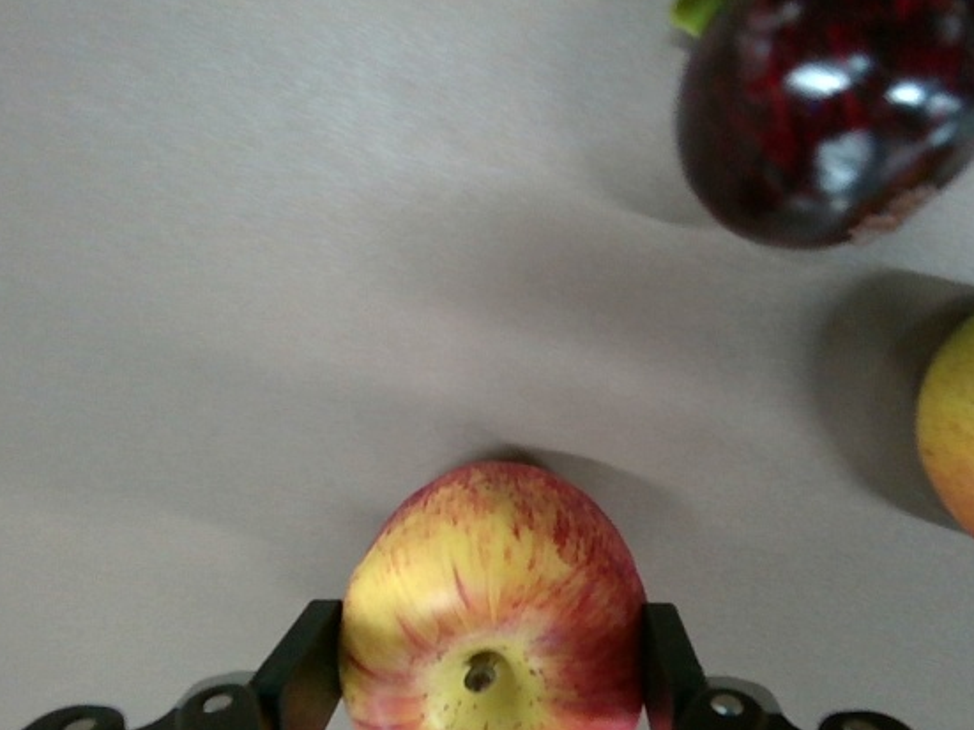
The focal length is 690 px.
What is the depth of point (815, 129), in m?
0.124
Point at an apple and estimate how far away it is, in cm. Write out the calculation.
Location: (490, 677)
Edge pixels: (342, 631), (639, 641)
Apparent size = √((639 − 342)² + (641 − 631)²) = 297 px
Physical size ≈ 6.3 cm
Depth = focal length × physical size ÷ apparent size = 690 × 6.3 ÷ 297 = 14.6 cm
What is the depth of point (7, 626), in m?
0.229
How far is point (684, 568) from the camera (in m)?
0.205
